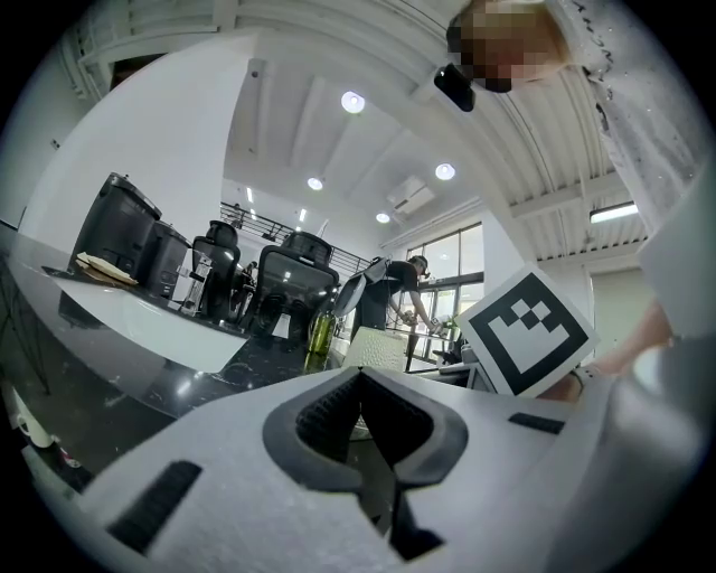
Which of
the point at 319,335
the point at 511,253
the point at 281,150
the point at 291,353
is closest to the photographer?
the point at 291,353

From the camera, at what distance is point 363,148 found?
3931 mm

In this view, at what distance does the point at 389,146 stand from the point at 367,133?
0.669 meters

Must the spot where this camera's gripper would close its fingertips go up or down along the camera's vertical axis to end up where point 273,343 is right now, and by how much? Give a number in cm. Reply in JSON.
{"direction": "down", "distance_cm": 10.9}

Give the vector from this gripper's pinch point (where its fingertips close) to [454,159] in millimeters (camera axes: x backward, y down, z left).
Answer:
(-1234, -1328, -965)

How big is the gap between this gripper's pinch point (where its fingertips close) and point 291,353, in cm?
34.3

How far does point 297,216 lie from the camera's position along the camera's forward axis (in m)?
5.881

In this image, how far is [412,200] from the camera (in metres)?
5.005

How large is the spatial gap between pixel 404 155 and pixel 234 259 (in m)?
4.819

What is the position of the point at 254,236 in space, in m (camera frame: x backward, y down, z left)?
(-4.918, -1.587, 3.399)

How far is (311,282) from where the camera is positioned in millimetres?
1065

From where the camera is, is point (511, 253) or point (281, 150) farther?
point (281, 150)

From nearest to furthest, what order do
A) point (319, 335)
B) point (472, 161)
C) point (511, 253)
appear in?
point (319, 335) → point (472, 161) → point (511, 253)

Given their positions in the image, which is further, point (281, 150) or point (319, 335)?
point (281, 150)

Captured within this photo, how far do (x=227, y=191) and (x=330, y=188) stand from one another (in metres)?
3.950

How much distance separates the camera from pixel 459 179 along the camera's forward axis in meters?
3.867

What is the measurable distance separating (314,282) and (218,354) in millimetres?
868

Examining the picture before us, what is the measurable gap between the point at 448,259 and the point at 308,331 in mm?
5323

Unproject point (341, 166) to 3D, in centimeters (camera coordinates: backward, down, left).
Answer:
(-454.7, -364.8, 51.5)

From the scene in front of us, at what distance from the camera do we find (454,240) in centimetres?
507.1

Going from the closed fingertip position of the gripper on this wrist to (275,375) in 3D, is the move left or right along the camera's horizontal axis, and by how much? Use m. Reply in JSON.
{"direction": "left", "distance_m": 0.130}

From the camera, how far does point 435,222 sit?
4.941 meters

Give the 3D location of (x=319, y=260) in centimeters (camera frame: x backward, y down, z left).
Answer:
(-105.5, -15.9, 25.0)

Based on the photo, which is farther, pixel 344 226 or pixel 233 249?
pixel 344 226

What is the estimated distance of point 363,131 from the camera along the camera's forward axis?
11.439 feet

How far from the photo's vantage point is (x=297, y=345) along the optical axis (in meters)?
0.499

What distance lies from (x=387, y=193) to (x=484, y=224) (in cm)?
310.0
